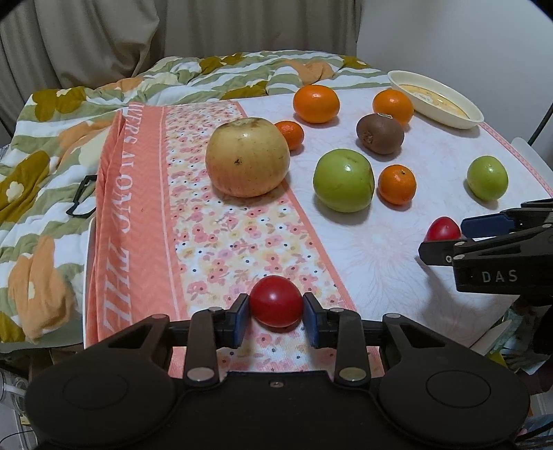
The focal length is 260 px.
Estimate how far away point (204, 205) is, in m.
0.22
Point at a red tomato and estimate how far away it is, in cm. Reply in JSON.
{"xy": [275, 299], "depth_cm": 14.6}
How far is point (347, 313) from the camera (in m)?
0.11
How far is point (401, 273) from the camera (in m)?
0.18
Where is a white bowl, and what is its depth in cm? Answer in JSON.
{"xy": [400, 78], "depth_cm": 39.8}
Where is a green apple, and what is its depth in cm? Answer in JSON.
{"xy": [342, 178], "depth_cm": 18.4}
